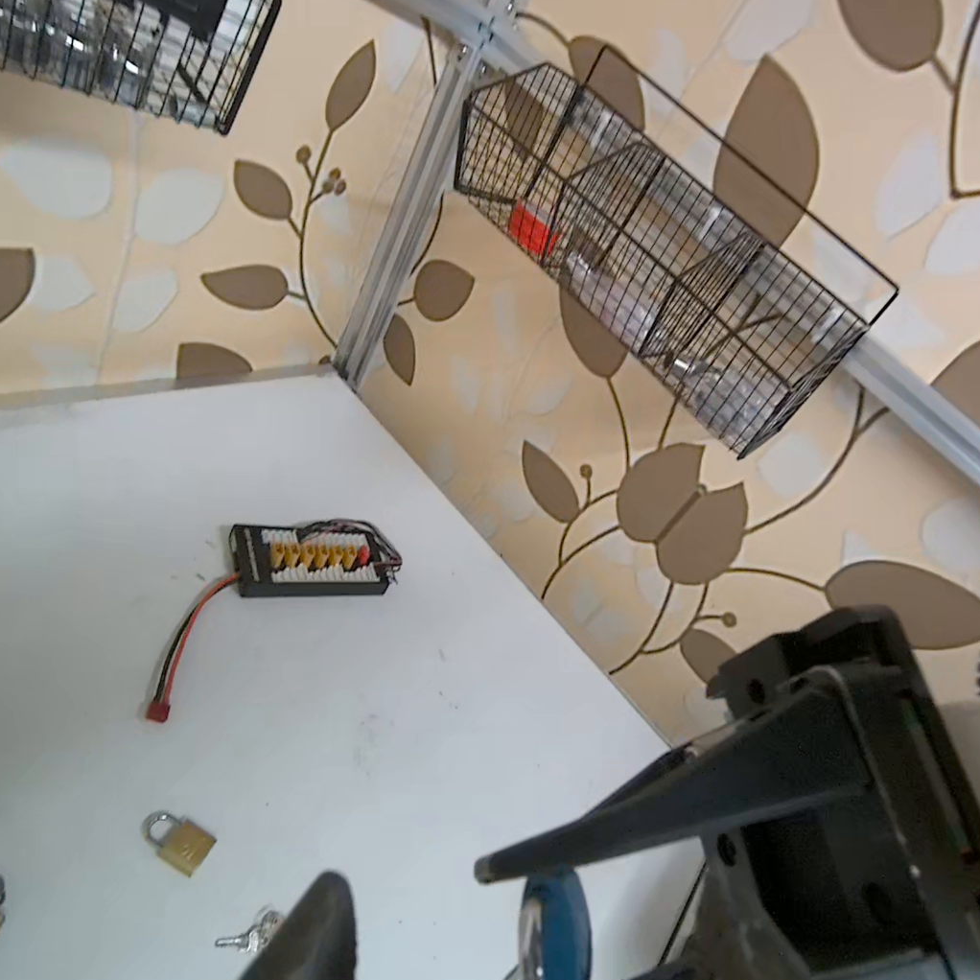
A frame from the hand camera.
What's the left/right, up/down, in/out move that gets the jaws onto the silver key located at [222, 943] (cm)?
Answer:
left by 18.8 centimeters, down by 29.8 centimeters, forward by 19.2 centimeters
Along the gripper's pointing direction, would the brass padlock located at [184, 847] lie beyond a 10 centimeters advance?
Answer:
yes
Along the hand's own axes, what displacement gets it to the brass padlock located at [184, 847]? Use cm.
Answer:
left by 22.1 centimeters, down by 26.2 centimeters, forward by 22.8 centimeters
